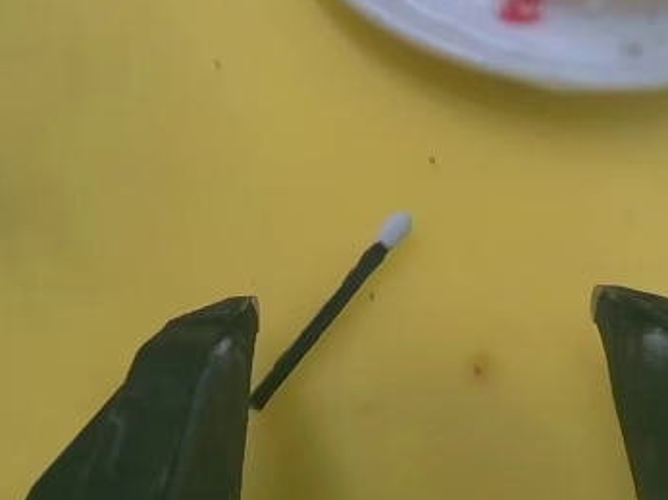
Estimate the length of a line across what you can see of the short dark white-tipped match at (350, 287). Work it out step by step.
Real span: about 3.9 cm
Opposite edges: (256, 408), (407, 214)
Span in the image = sqrt((407 - 256)^2 + (408 - 214)^2) = 246 px
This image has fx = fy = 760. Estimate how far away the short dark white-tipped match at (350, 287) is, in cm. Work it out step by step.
Distance from the camera = focal length * real span / span in the image = 760 * 3.9 / 246 = 12.0 cm
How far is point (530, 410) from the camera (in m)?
0.12
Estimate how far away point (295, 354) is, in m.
0.11
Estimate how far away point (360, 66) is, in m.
0.15
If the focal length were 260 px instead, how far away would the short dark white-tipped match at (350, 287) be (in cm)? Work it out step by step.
Distance from the camera = focal length * real span / span in the image = 260 * 3.9 / 246 = 4.1 cm
